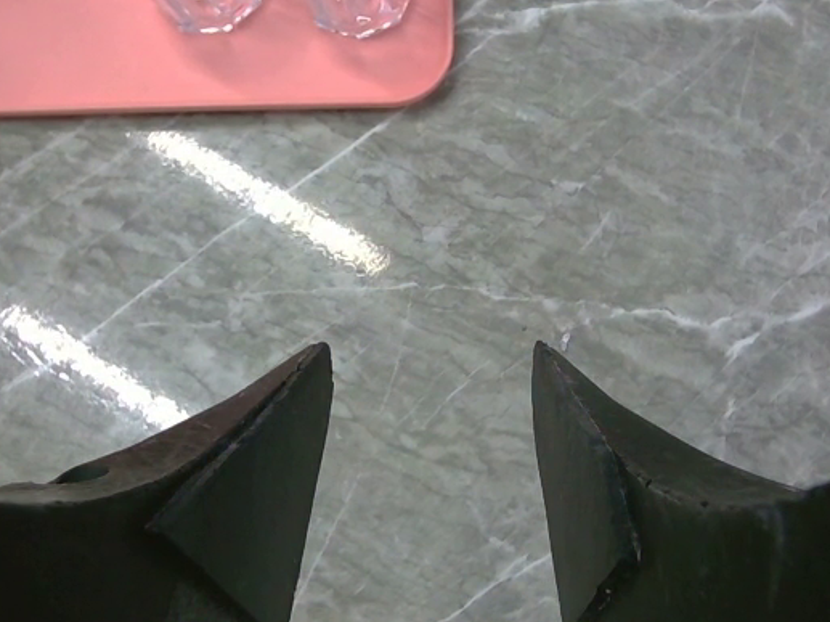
In the left-right direction, the tray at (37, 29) is displaced from the claw by 23.9cm left.
Counting only the direction the gripper points, the tray is ahead of the jaw tips by 26.4cm.
